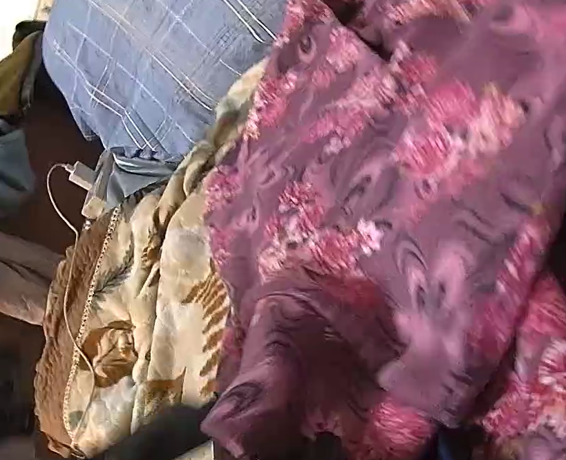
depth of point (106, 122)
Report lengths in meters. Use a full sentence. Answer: From the lens, point (106, 122) is about 0.71 m away.
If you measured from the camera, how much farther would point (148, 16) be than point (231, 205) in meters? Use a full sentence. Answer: The additional distance from the camera to point (148, 16), beyond point (231, 205), is 0.21 m.
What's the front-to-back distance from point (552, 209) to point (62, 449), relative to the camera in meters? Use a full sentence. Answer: The distance from the camera to point (62, 449) exceeds that to point (552, 209) by 0.46 m.
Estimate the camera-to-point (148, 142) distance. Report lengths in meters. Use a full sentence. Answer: The estimated depth of point (148, 142) from the camera is 0.68 m.
